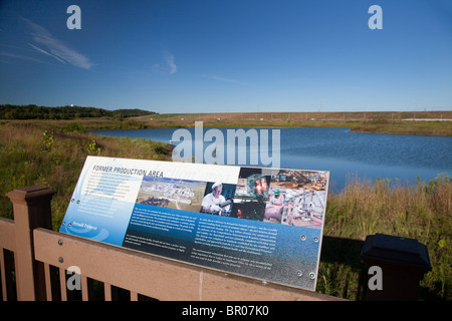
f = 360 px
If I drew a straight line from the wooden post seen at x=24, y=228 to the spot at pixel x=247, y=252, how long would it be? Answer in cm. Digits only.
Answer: 87.0
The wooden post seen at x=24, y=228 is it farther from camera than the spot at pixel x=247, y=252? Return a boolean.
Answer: True
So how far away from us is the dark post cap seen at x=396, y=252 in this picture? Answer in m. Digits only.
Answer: 0.943
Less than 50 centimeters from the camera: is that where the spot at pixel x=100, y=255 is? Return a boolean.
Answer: False
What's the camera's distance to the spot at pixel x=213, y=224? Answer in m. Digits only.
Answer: 1.158
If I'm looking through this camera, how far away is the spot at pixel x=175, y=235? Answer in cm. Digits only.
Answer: 119.9
